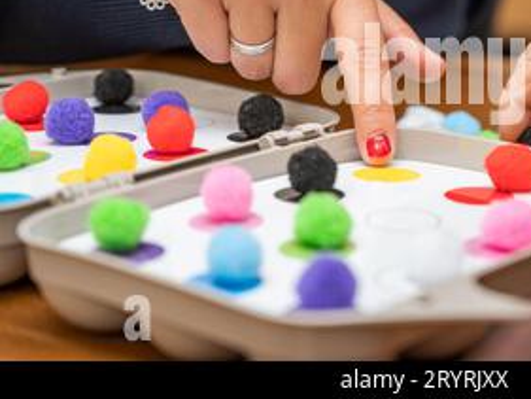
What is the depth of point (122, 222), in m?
0.650
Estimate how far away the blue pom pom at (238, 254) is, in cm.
63.2
